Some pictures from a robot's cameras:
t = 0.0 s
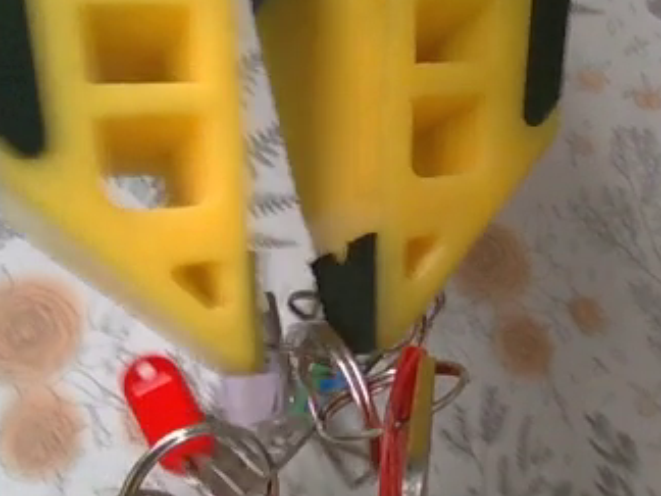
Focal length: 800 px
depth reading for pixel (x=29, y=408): 0.298 meters.
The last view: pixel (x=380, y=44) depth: 0.094 meters.
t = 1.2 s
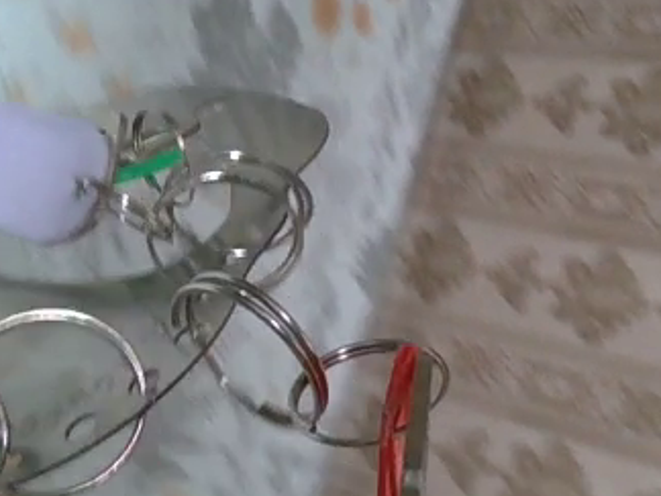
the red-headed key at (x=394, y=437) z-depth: 0.089 meters.
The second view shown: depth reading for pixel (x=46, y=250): 0.397 meters.
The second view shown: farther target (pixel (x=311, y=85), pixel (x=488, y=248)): Pixel (x=488, y=248).
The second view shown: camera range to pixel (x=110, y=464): 0.445 meters.
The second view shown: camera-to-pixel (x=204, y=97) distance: 0.455 meters.
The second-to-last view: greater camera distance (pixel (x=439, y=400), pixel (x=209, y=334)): Pixel (x=439, y=400).
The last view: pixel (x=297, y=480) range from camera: 0.585 meters.
